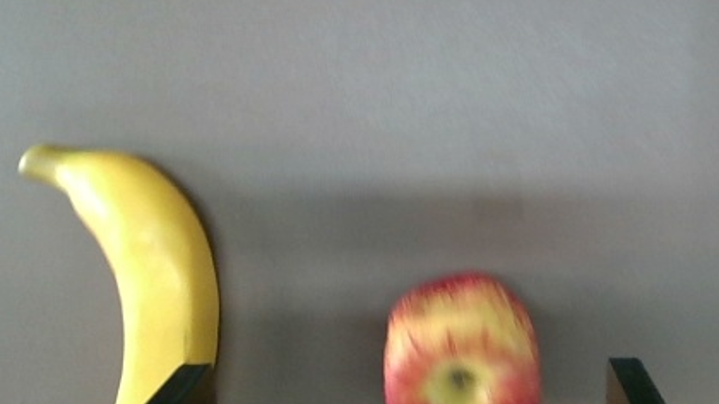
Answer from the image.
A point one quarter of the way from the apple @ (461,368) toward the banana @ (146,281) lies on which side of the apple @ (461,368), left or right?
left
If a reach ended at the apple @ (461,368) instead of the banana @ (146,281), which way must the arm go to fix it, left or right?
left
